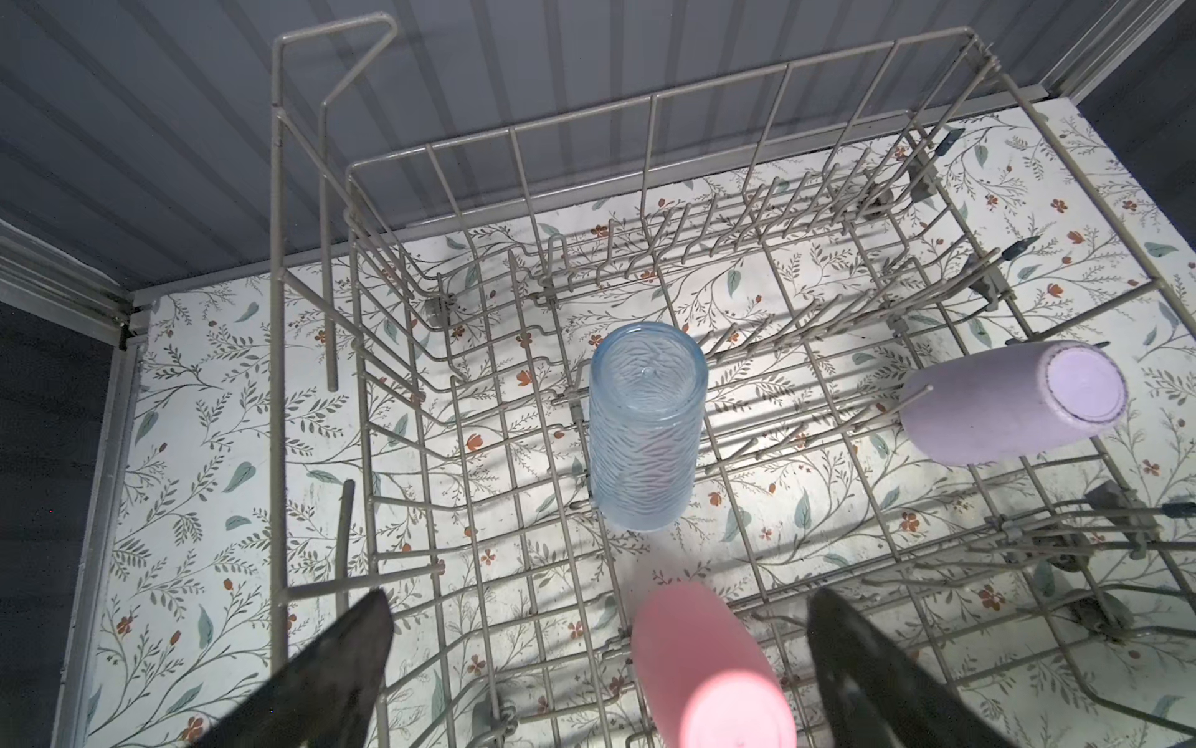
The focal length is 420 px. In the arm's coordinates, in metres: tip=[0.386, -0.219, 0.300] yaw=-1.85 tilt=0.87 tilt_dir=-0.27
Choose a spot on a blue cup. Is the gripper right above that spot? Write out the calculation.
Blue cup: pixel (650, 372)
Going straight down, the gripper lands at: (605, 574)
Error right in the image ≈ 0.027 m
Error up in the image ≈ 0.098 m
Image right, in the arm's axes = (cos(yaw), sin(yaw)) = (cos(-1.85), sin(-1.85)) = (-0.276, -0.961)
Image up, in the arm's axes = (-sin(yaw), cos(yaw)) = (0.961, -0.276)
Move = error right × image right + error up × image up = 0.027 × (-0.276, -0.961) + 0.098 × (0.961, -0.276) = (0.087, -0.053) m
New position = tip + move = (0.386, -0.219) + (0.087, -0.053) = (0.473, -0.272) m
Distance to move = √(0.087² + (-0.053)²) = 0.102 m
Lined up (within 0.02 m)? 0.102 ≥ 0.02, so no
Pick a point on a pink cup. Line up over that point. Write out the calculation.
Pink cup: pixel (704, 671)
Going straight down, the gripper lands at: (605, 574)
Error right in the image ≈ 0.051 m
Error up in the image ≈ -0.040 m
Image right, in the arm's axes = (cos(yaw), sin(yaw)) = (cos(-1.85), sin(-1.85)) = (-0.276, -0.961)
Image up, in the arm's axes = (-sin(yaw), cos(yaw)) = (0.961, -0.276)
Move = error right × image right + error up × image up = 0.051 × (-0.276, -0.961) + (-0.040) × (0.961, -0.276) = (-0.053, -0.038) m
New position = tip + move = (0.386, -0.219) + (-0.053, -0.038) = (0.333, -0.257) m
Distance to move = √((-0.053)² + (-0.038)²) = 0.065 m
Lined up to begin with (within 0.02 m)? 0.065 ≥ 0.02, so no
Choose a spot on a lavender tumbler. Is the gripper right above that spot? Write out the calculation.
Lavender tumbler: pixel (1023, 398)
Going straight down, the gripper lands at: (605, 574)
Error right in the image ≈ 0.259 m
Error up in the image ≈ 0.093 m
Image right, in the arm's axes = (cos(yaw), sin(yaw)) = (cos(-1.85), sin(-1.85)) = (-0.276, -0.961)
Image up, in the arm's axes = (-sin(yaw), cos(yaw)) = (0.961, -0.276)
Move = error right × image right + error up × image up = 0.259 × (-0.276, -0.961) + 0.093 × (0.961, -0.276) = (0.018, -0.275) m
New position = tip + move = (0.386, -0.219) + (0.018, -0.275) = (0.404, -0.494) m
Distance to move = √(0.018² + (-0.275)²) = 0.276 m
Lined up (within 0.02 m)? 0.276 ≥ 0.02, so no
